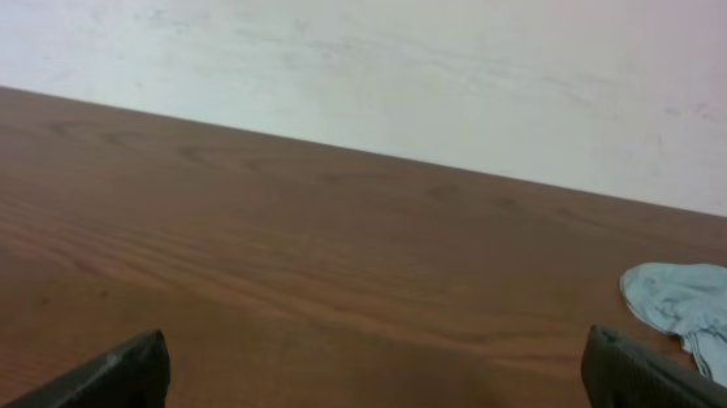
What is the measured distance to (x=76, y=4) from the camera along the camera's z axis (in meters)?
0.605

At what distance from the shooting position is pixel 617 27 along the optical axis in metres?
0.488

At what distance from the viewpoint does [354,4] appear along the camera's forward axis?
1.746 feet

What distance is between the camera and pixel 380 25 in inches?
21.17

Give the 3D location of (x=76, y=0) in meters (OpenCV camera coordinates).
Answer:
(-0.406, -0.287, 0.602)

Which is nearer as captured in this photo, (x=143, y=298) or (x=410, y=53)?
(x=143, y=298)

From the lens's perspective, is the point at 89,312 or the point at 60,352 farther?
the point at 89,312

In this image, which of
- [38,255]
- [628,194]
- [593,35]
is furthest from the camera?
[628,194]

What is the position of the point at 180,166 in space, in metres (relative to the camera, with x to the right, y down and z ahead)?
(-0.223, -0.045, 0.518)

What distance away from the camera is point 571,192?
58.0 cm

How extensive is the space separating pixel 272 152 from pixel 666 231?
0.519m

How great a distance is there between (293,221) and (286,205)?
0.103 ft

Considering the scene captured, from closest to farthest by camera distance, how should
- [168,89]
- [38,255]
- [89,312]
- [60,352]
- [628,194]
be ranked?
[60,352] → [89,312] → [38,255] → [628,194] → [168,89]

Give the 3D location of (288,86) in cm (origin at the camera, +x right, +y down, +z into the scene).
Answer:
(-10.6, -16.6, 59.8)

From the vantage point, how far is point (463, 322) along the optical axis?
34.3 centimetres

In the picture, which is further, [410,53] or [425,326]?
[410,53]

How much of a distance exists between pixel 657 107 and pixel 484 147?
21.5 centimetres

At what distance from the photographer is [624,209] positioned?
1.820 ft

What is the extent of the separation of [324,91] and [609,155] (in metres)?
0.396

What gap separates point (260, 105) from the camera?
0.619 m

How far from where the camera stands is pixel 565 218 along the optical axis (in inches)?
20.28

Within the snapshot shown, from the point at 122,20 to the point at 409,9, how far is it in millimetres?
404

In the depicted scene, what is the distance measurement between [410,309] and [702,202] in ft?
1.585
